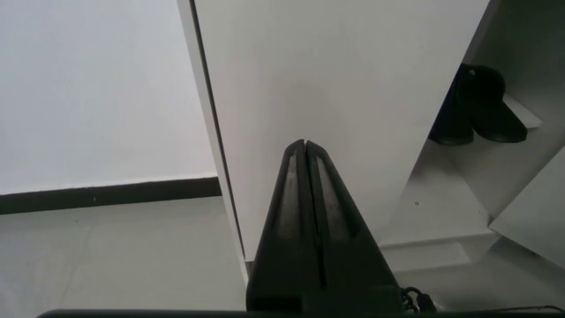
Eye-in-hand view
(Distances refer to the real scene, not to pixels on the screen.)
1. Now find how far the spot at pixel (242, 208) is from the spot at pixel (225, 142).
11.3 cm
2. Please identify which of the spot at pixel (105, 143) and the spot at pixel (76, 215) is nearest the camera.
the spot at pixel (105, 143)
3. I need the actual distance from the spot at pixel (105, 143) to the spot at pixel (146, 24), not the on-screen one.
29.5 cm
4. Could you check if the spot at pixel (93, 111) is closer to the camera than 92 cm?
yes
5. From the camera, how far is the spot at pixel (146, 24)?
47.4 cm
